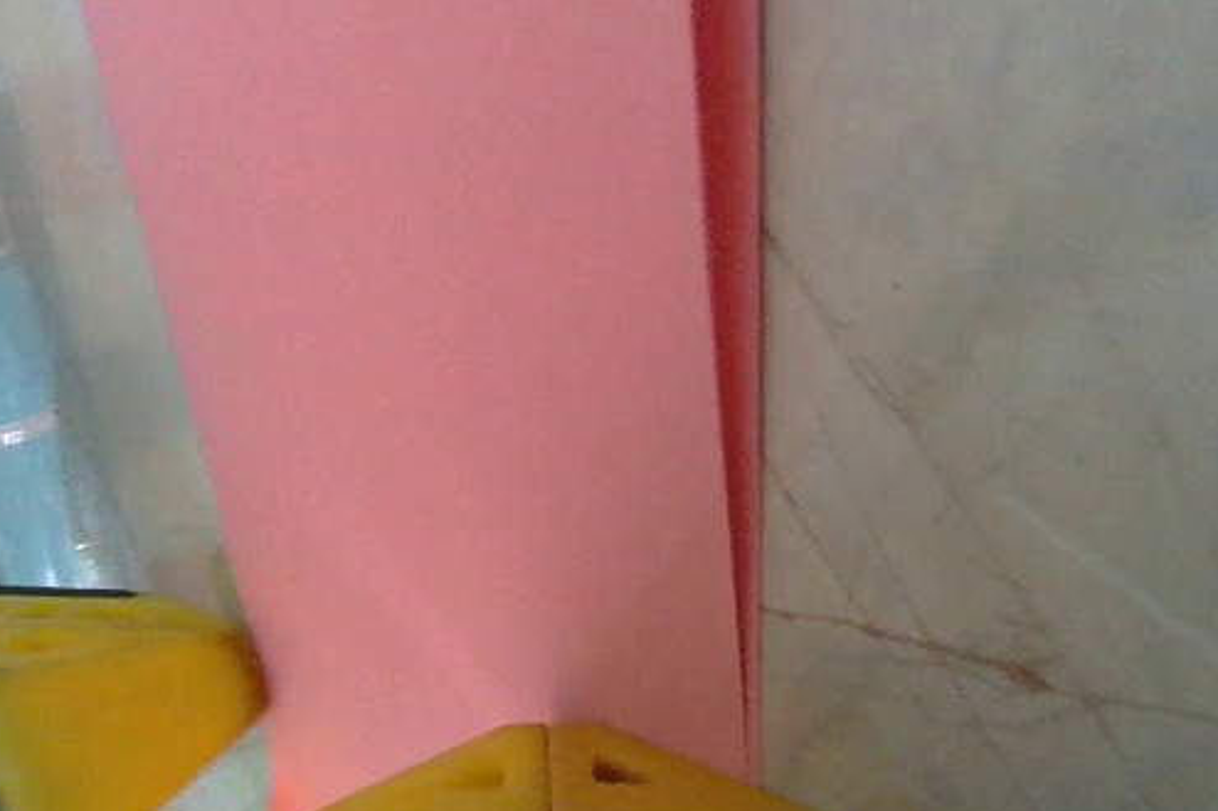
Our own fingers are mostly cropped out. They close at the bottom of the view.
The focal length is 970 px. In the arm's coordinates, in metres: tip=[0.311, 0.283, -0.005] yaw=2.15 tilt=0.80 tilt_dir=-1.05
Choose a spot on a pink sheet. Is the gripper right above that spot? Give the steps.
Pink sheet: pixel (395, 60)
Going straight down, the gripper lands at: (556, 780)
Gap right in the image ≈ -0.010 m
Gap up in the image ≈ 0.065 m
Image right, in the arm's axes = (cos(yaw), sin(yaw)) = (cos(2.15), sin(2.15)) = (-0.547, 0.837)
Image up, in the arm's axes = (-sin(yaw), cos(yaw)) = (-0.837, -0.547)
Move = gap right · image right + gap up · image up = -0.010 · (-0.547, 0.837) + 0.065 · (-0.837, -0.547) = (-0.049, -0.044) m
Goal = tip + move = (0.311, 0.283) + (-0.049, -0.044) = (0.262, 0.239) m
Distance to move = √((-0.049)² + (-0.044)²) = 0.066 m
Lined up (within 0.02 m)? 0.066 ≥ 0.02, so no
